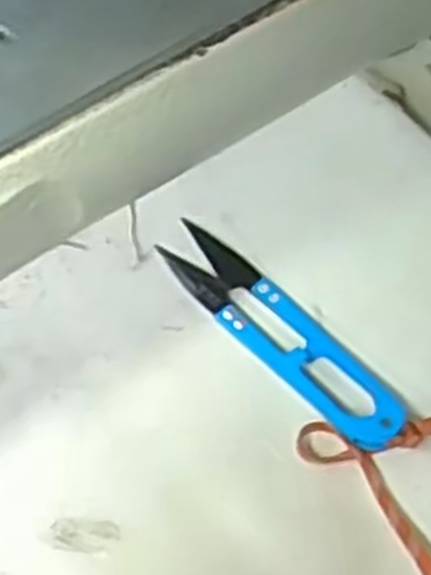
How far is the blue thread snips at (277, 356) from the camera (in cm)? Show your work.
Edge pixels: (182, 220), (407, 425)
Actual span ≈ 9.6 cm
Span in the image = √((407 − 182)² + (425 − 220)²) = 304 px
Focal length ≈ 980 px
Distance = focal length × actual span / span in the image = 980 × 9.6 / 304 = 30.9 cm
